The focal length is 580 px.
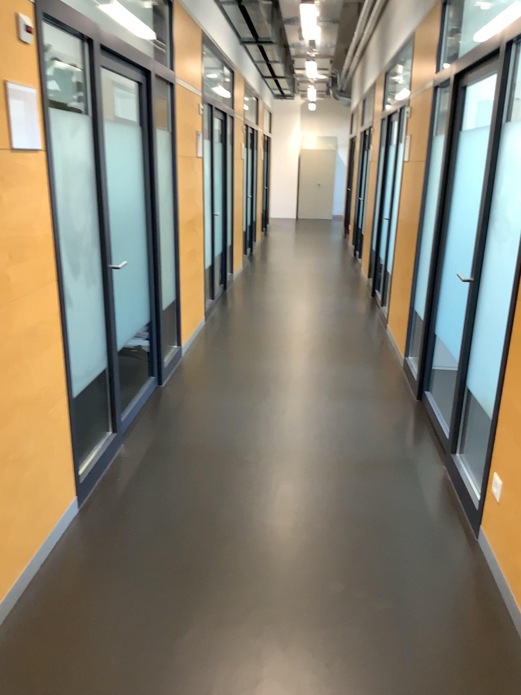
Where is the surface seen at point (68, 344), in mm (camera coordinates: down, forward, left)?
(21, 2502, 831)

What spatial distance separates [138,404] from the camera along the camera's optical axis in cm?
374

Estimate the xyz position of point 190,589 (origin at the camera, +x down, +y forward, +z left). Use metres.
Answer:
(0.94, 2.17, 0.26)

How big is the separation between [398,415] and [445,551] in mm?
1357

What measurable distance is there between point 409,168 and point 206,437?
257 cm

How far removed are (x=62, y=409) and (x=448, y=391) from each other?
243 cm

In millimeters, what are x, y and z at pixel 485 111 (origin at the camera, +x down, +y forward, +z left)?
(-1029, 2598, -1020)

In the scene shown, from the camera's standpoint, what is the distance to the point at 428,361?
3795mm

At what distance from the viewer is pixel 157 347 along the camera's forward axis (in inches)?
160

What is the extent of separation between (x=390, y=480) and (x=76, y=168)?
6.99ft

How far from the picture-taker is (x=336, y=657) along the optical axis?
1892 mm

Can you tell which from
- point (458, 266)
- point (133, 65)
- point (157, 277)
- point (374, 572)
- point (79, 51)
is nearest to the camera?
point (374, 572)

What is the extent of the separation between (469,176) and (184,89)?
2.69m

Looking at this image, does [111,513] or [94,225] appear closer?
[111,513]

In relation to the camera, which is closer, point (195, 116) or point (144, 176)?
point (144, 176)

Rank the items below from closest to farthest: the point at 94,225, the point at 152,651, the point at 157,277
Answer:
the point at 152,651, the point at 94,225, the point at 157,277

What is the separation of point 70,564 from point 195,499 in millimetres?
651

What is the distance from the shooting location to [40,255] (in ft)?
7.07

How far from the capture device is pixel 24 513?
2115 millimetres

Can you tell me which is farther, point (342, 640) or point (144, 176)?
point (144, 176)

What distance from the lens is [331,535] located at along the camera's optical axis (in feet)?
8.26

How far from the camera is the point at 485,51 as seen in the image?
263 cm

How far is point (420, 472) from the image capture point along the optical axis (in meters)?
3.04
